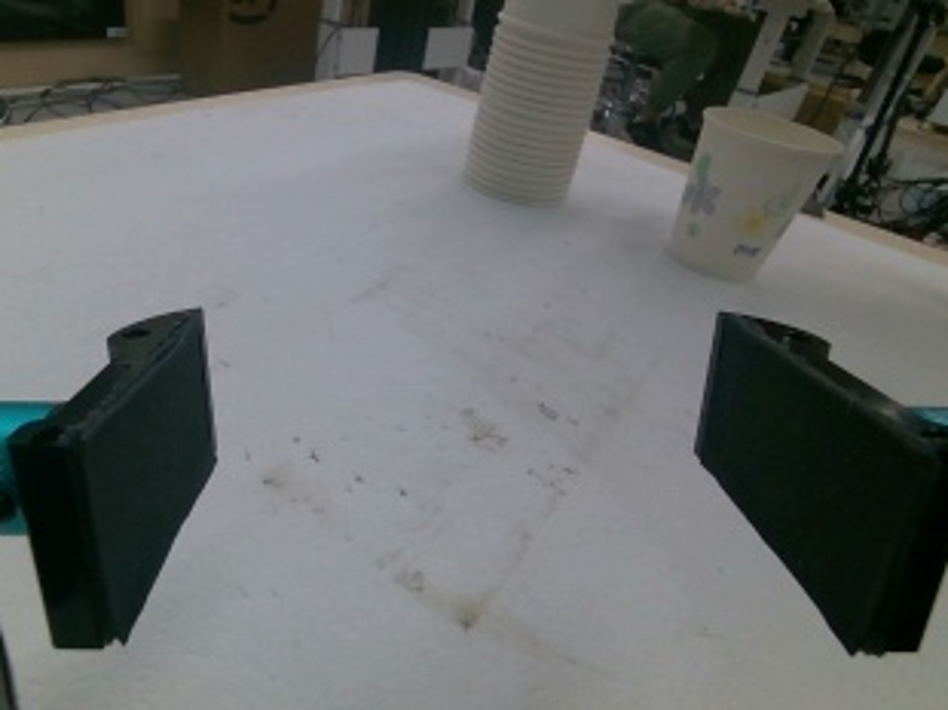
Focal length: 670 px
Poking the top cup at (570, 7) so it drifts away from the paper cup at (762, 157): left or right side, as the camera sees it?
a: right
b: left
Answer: a
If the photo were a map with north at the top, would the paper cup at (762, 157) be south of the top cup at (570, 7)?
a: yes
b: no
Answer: a
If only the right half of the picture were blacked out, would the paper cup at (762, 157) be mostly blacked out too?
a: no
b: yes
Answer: b
